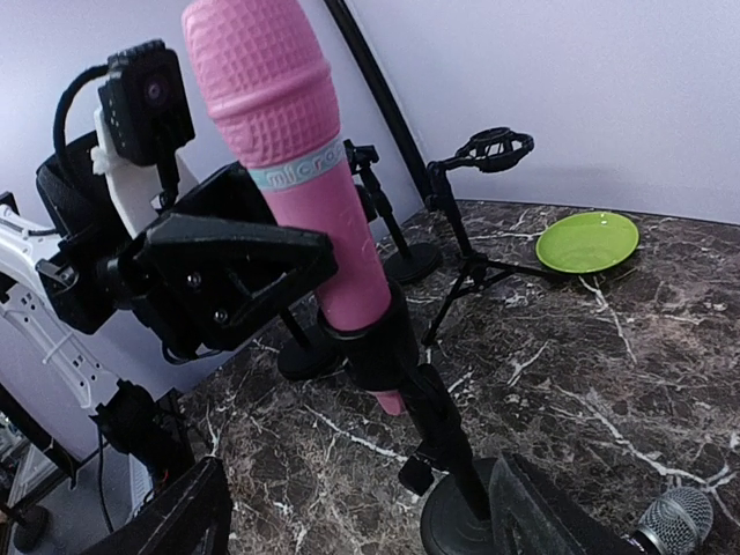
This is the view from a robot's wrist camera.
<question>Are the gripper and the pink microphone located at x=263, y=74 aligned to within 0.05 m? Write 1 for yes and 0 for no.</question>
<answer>0</answer>
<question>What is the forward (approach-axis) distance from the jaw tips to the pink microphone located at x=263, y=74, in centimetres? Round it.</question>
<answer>About 6 cm.</answer>
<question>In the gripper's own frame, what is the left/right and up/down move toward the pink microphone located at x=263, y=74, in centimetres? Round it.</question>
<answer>Shift 3 cm to the left and 10 cm up.</answer>
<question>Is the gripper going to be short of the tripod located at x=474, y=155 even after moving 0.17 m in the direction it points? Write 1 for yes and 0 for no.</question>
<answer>1</answer>
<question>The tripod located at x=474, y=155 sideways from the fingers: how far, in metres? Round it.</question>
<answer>I'd say 0.14 m to the right.</answer>
